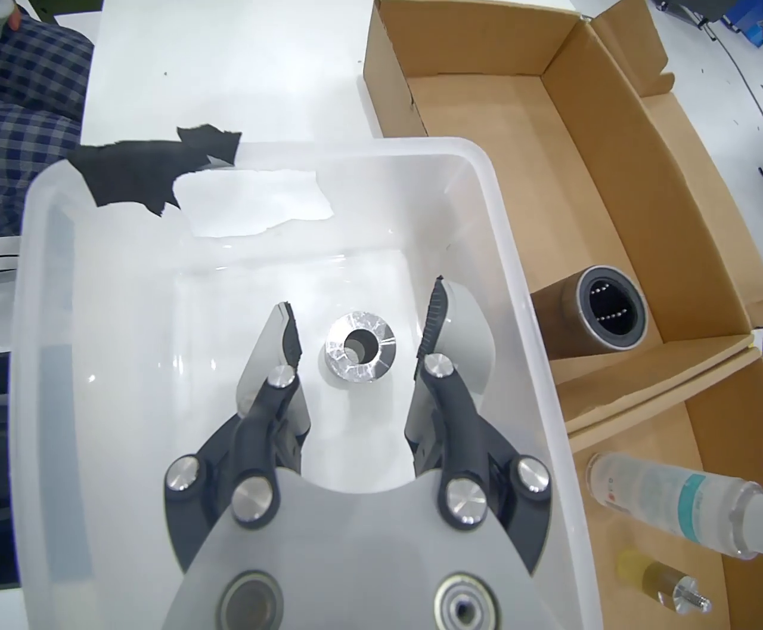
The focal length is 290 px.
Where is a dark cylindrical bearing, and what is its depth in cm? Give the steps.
Pixel: (590, 319)
Edge pixels: (579, 271), (603, 354)
Size in the image = √((603 − 579)² + (354 − 271)²) = 86 px
True size ≈ 4.8 cm
Depth = focal length × true size ÷ size in the image = 290 × 4.8 ÷ 86 = 16.2 cm
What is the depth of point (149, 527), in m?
0.158
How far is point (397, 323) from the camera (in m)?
0.205
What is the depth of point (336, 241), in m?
0.201
